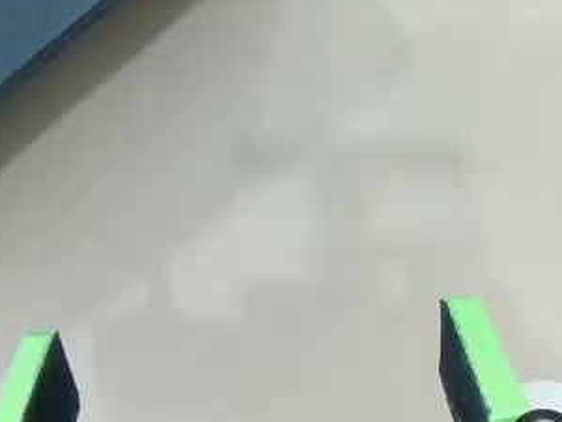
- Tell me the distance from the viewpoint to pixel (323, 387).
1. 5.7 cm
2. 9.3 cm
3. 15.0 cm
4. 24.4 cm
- 4. 24.4 cm
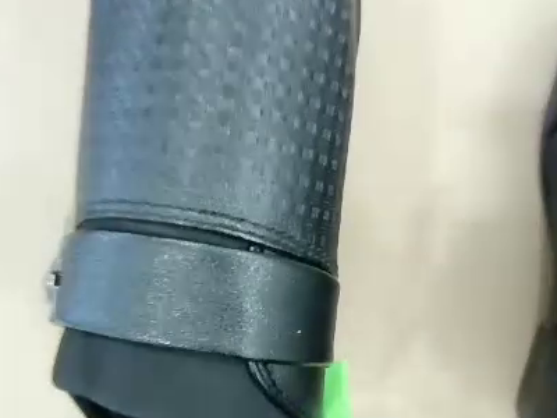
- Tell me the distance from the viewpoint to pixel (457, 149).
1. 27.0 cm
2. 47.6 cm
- 1. 27.0 cm
